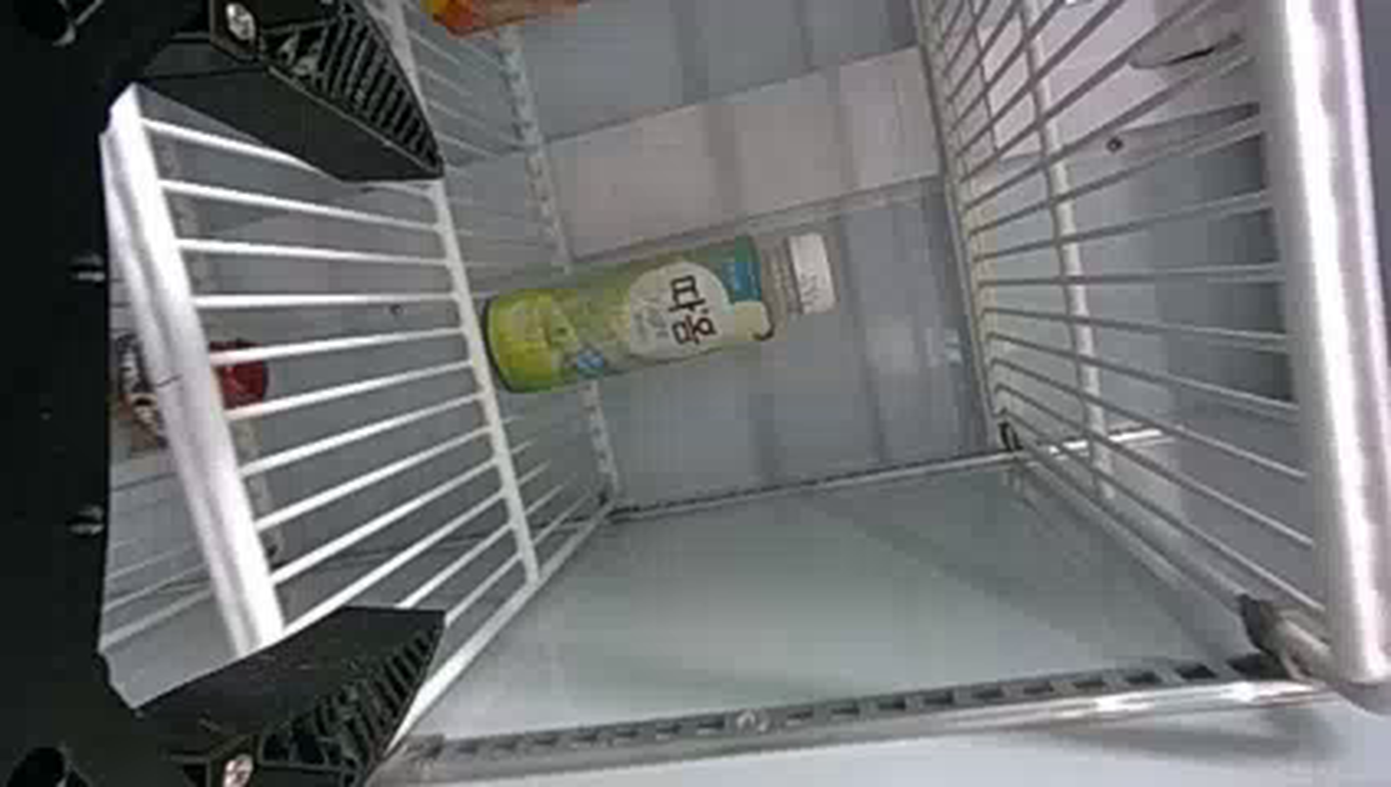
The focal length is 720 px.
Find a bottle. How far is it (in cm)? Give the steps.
Position in the image: (674, 306)
Opposite edges: (491, 349), (827, 272)
Apparent span = √((827 - 491)² + (349 - 272)²) = 345 px
Real span ≈ 17.3 cm
Distance = focal length · real span / apparent span = 720 · 17.3 / 345 = 36.1 cm
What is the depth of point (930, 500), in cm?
41.2
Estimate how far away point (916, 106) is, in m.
0.464
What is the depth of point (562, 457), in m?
0.537
